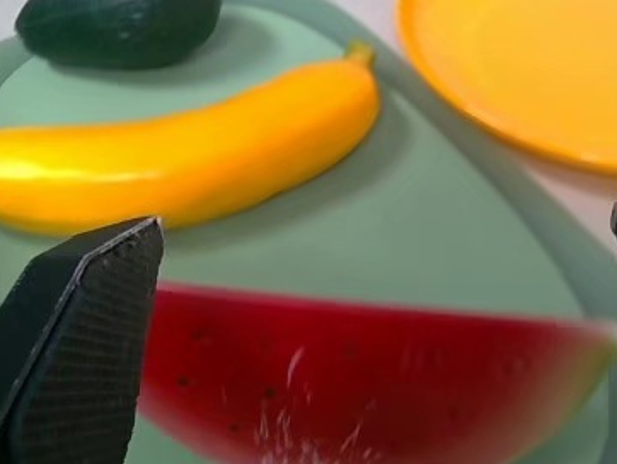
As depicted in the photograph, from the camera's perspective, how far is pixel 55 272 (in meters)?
0.075

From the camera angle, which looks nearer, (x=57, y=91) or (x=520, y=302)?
(x=520, y=302)

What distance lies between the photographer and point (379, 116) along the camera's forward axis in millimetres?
269

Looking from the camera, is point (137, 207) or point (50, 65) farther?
point (50, 65)

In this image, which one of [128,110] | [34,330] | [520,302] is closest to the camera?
[34,330]

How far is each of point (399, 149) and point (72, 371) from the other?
0.203 metres

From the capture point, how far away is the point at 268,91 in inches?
9.34

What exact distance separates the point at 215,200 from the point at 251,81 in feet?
0.265

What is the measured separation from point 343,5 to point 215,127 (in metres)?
0.139

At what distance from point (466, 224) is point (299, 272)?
61mm

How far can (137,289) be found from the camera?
9.1cm

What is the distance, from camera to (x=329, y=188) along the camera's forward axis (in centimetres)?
24.7

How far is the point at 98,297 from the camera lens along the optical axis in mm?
76

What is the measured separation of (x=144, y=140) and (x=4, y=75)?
0.380ft

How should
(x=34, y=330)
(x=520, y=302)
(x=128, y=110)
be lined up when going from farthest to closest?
(x=128, y=110) → (x=520, y=302) → (x=34, y=330)

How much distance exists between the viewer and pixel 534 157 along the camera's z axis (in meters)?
0.254

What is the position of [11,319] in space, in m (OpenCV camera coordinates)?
(-0.030, 0.009, 0.068)

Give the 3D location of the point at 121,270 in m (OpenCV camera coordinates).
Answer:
(-0.023, 0.005, 0.085)

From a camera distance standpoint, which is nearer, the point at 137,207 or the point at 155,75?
the point at 137,207

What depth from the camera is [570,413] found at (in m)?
0.156

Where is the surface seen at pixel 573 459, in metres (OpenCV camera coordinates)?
(0.068, 0.058, 0.173)

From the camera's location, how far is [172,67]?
29.4 centimetres

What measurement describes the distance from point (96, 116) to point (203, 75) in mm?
49
